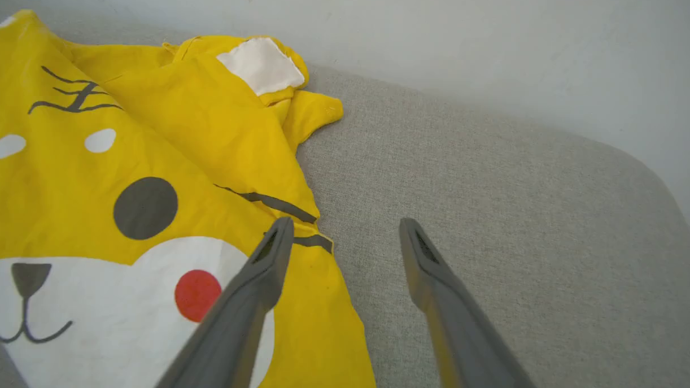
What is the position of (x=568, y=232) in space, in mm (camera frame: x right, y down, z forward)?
(183, 32, 222)

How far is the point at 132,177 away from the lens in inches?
5.75

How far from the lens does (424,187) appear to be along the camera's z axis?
220 mm

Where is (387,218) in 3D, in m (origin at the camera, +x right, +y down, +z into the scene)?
(0.030, 0.018, 0.200)

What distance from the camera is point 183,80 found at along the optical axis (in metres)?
0.21

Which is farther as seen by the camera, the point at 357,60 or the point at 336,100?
the point at 357,60

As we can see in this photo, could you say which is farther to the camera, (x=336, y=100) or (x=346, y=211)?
(x=336, y=100)

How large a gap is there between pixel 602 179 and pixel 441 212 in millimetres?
194

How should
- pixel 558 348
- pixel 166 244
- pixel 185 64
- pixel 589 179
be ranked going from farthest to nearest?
pixel 589 179 > pixel 185 64 > pixel 558 348 > pixel 166 244

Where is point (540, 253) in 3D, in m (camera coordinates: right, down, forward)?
(0.147, 0.045, 0.207)

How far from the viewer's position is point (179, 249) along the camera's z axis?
5.36 inches

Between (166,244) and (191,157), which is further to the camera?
(191,157)

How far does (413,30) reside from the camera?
1.084 feet

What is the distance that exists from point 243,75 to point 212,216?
13.1 centimetres

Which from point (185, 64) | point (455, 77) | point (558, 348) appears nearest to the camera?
point (558, 348)

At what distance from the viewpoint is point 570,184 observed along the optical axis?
253mm

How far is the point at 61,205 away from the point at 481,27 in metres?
0.40

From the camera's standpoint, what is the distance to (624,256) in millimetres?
223

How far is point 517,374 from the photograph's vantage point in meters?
0.05

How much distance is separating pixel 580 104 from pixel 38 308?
1.783 ft

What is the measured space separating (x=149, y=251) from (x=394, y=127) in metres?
0.20

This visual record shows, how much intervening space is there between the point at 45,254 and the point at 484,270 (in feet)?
0.83

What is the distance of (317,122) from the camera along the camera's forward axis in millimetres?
226
